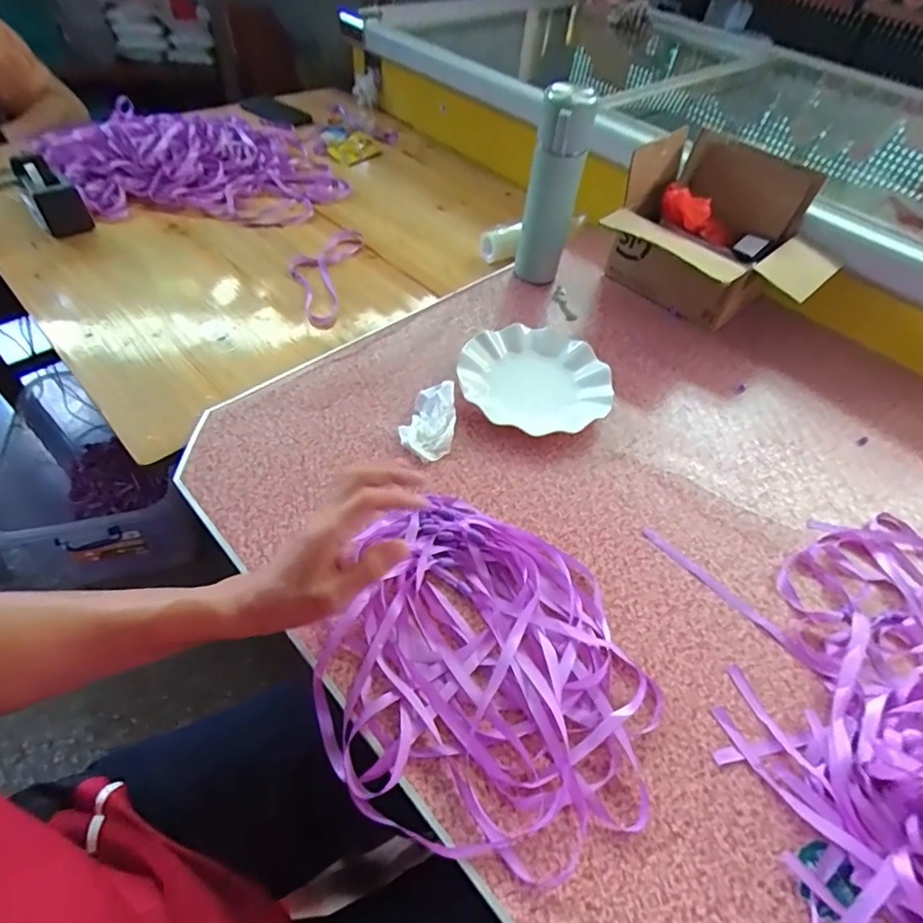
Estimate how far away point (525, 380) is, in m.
0.620
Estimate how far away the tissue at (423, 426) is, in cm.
58.0
